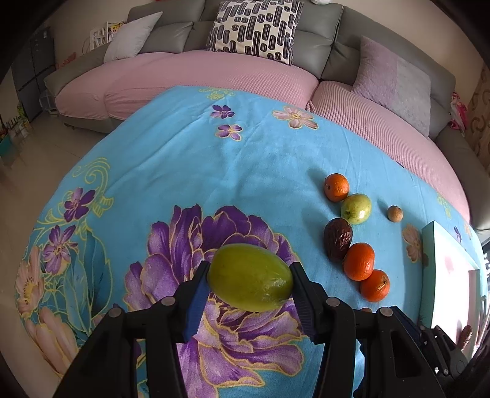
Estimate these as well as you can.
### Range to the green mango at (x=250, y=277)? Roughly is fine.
about 0.09 m

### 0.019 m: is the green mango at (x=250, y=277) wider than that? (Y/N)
Y

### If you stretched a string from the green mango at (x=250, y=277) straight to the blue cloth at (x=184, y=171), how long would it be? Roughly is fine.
about 0.16 m

